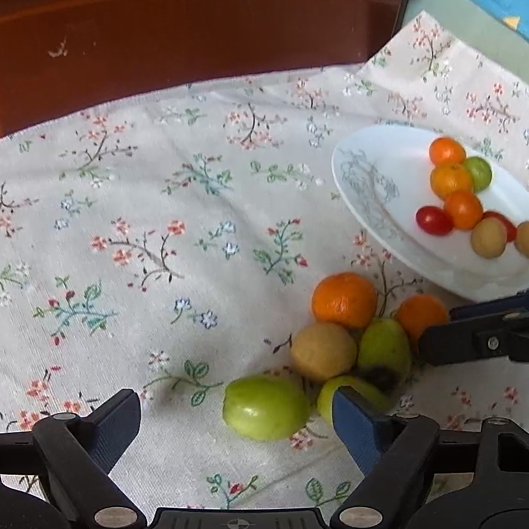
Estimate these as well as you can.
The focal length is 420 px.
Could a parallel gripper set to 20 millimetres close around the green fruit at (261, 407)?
no
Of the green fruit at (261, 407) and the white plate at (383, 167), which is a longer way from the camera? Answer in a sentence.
Of the two, the green fruit at (261, 407) and the white plate at (383, 167), the farther is the white plate.
